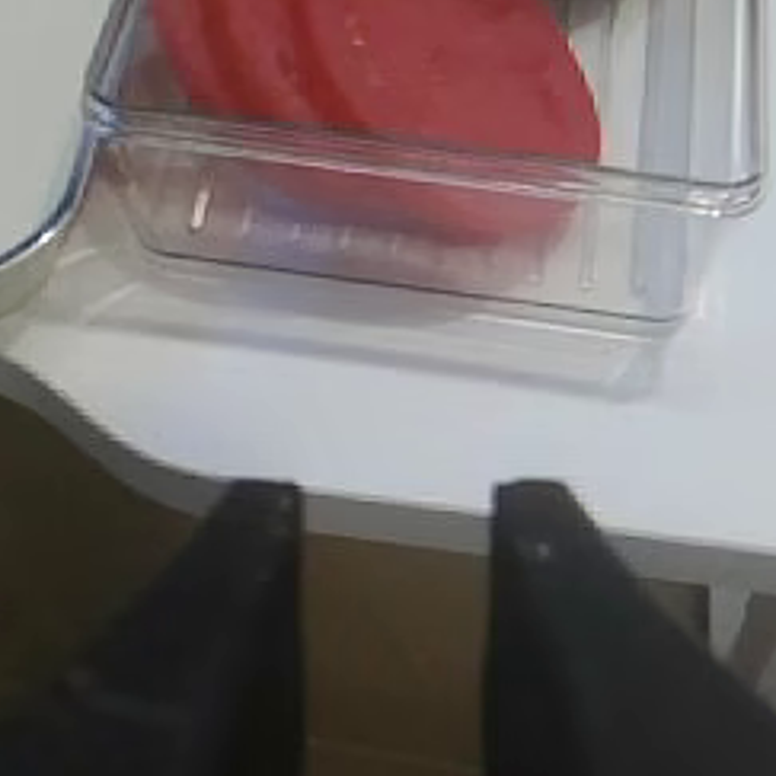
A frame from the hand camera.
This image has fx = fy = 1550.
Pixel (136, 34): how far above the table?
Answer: 41 mm.
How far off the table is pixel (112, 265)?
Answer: 0 mm.
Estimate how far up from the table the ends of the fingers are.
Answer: 158 mm.
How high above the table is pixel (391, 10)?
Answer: 37 mm.
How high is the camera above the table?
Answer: 270 mm.
